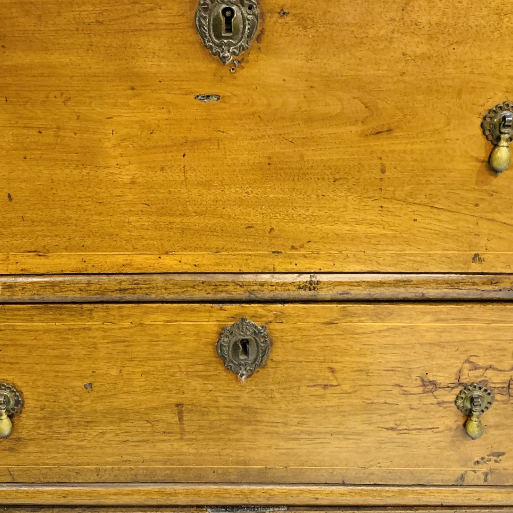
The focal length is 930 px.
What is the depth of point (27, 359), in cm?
83.4
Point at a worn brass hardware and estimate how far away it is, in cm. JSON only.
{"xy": [227, 20], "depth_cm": 73.7}
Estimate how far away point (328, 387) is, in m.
0.846
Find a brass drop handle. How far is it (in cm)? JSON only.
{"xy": [503, 133], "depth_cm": 75.7}
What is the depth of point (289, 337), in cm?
82.8
